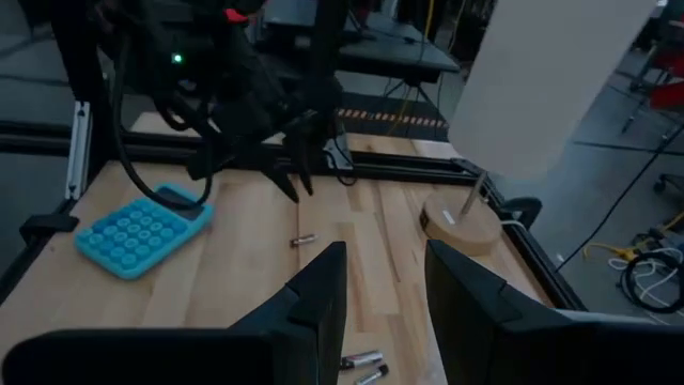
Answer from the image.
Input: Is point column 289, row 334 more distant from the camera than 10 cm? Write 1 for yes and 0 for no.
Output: 0
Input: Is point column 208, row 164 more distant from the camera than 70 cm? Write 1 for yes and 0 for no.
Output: 0
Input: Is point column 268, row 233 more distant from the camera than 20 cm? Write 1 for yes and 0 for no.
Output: 1
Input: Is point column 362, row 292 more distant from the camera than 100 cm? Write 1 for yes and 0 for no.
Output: 0
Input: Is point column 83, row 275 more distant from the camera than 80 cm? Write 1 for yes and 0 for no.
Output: 0
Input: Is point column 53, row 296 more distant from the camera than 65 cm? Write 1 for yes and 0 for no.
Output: 0
